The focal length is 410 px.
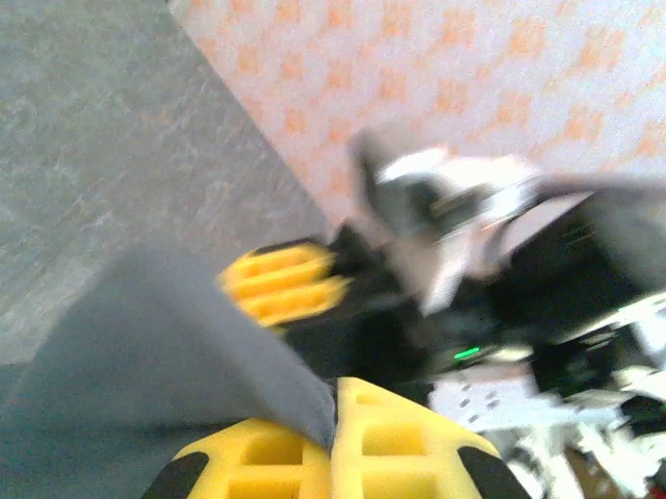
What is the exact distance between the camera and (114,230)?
46.7cm

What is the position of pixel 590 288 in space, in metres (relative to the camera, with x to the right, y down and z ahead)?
(0.116, 0.017, 0.180)

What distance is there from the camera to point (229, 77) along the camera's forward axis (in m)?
0.784

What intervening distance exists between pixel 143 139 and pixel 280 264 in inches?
17.51

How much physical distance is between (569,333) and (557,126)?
0.483 meters

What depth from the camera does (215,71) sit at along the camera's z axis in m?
0.725

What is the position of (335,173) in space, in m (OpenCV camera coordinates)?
(0.014, -0.146, 0.771)

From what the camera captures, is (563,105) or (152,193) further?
(563,105)

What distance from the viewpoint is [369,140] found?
18.3 cm

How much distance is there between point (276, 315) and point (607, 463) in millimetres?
1374

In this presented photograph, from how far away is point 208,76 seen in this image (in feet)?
2.305

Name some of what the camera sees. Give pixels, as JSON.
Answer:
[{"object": "grey fabric", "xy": [136, 355]}]

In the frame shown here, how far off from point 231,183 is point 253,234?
0.088m

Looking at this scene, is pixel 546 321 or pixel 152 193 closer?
pixel 546 321

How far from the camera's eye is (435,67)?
61.6 centimetres

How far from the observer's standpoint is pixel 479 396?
45.7 centimetres

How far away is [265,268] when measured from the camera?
0.654 feet

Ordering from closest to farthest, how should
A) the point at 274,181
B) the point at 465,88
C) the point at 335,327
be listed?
the point at 335,327, the point at 465,88, the point at 274,181
